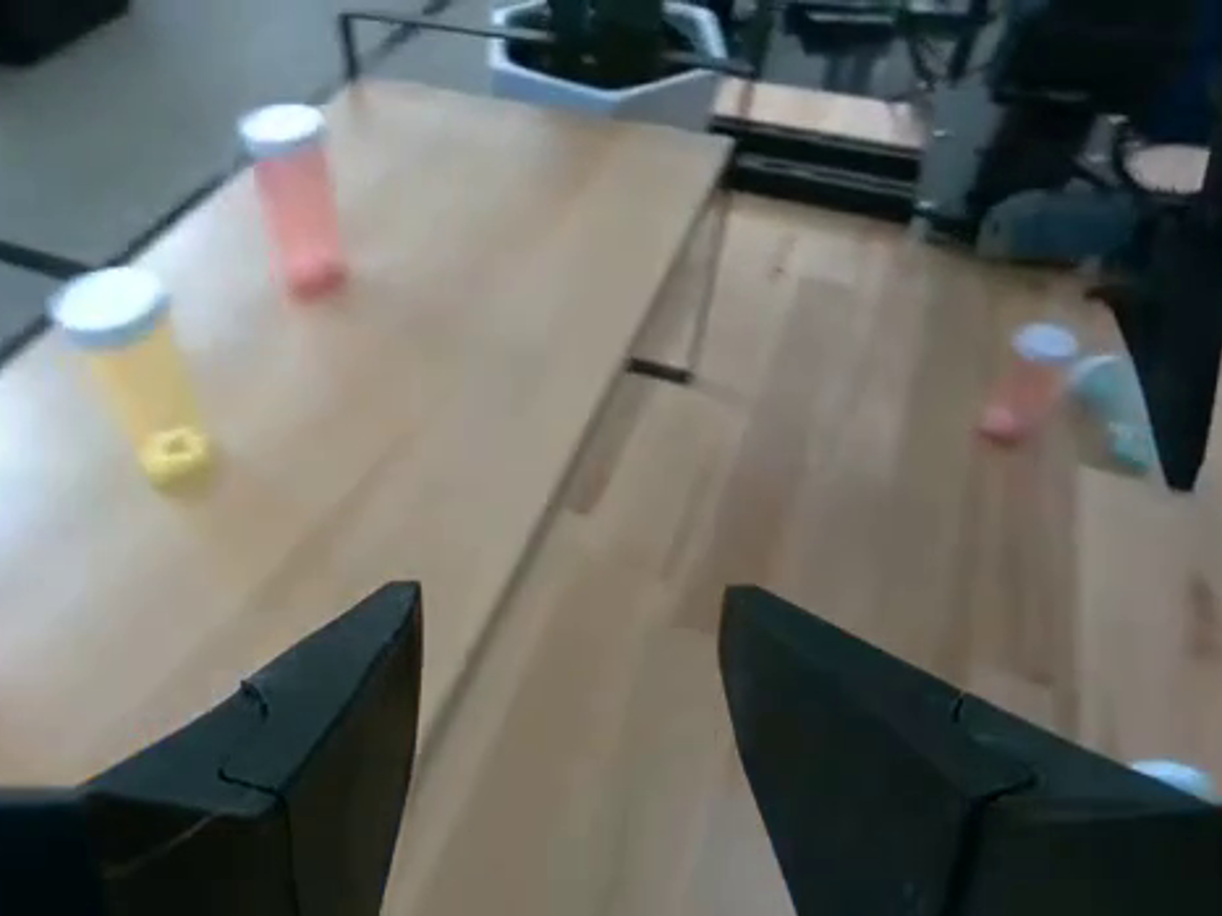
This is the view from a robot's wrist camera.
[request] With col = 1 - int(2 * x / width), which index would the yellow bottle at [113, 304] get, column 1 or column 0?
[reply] column 1
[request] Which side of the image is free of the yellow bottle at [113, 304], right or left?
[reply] right
